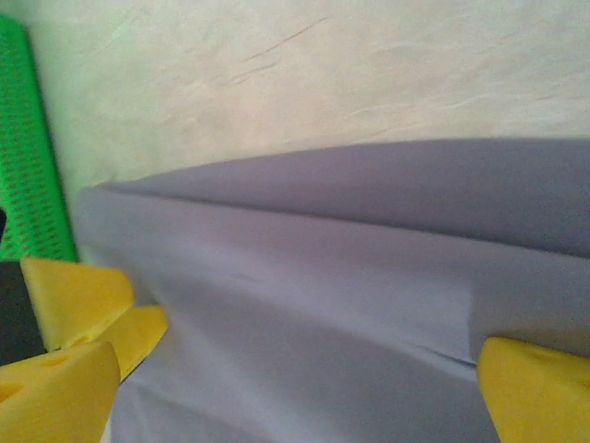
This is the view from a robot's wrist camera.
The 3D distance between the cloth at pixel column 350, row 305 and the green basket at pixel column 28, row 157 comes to 35.7 centimeters.
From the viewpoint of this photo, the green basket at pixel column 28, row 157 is 34.4 centimeters away.
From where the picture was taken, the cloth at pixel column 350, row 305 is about 13.5 centimeters away.
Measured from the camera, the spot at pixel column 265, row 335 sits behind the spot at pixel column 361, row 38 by 5.6 centimeters.
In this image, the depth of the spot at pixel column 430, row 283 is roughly 11.2 centimeters.
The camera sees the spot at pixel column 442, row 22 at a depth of 10.2 centimeters.
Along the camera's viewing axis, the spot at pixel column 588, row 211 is 8.6 centimeters out.
